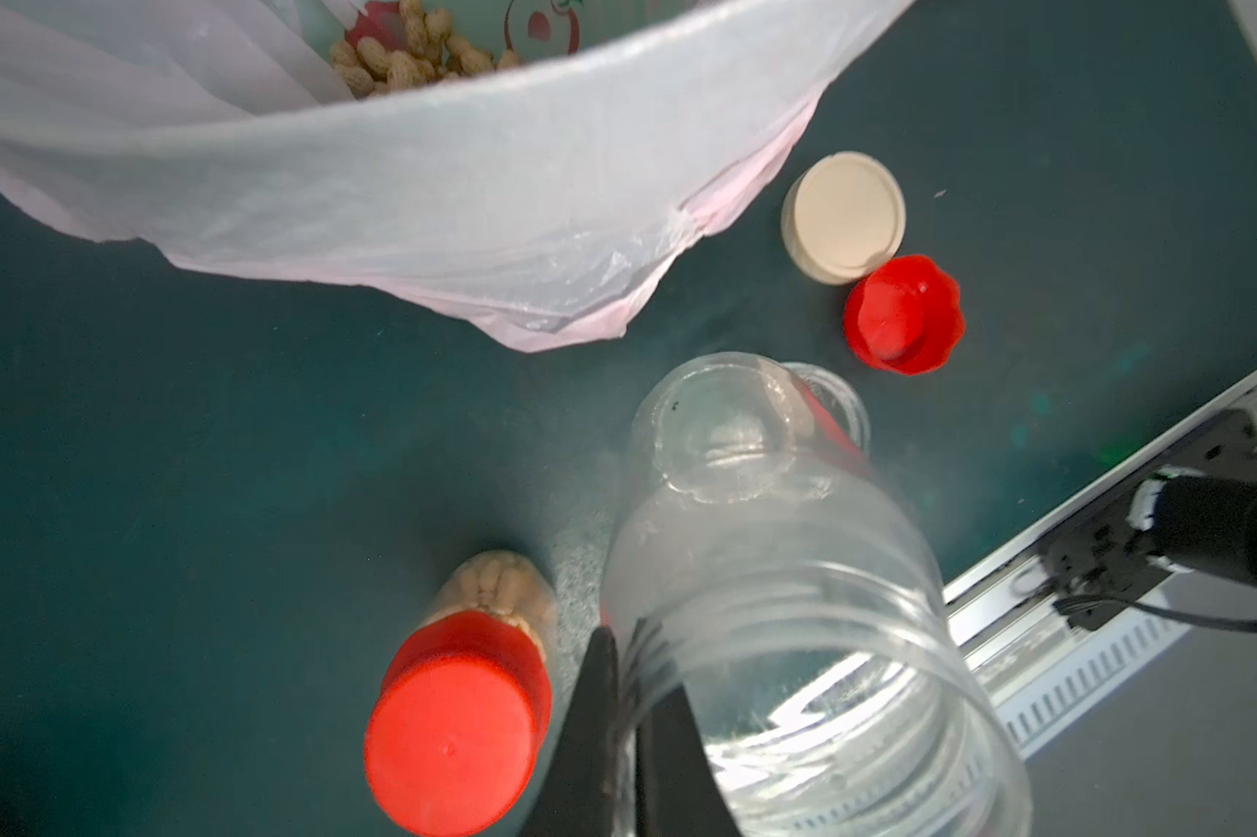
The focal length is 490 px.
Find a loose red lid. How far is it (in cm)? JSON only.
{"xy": [903, 313], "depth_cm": 34.0}
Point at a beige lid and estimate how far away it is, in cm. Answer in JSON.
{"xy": [843, 217], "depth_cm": 32.7}
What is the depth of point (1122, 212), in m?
0.373
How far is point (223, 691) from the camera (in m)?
0.293
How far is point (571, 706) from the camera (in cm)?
7.3
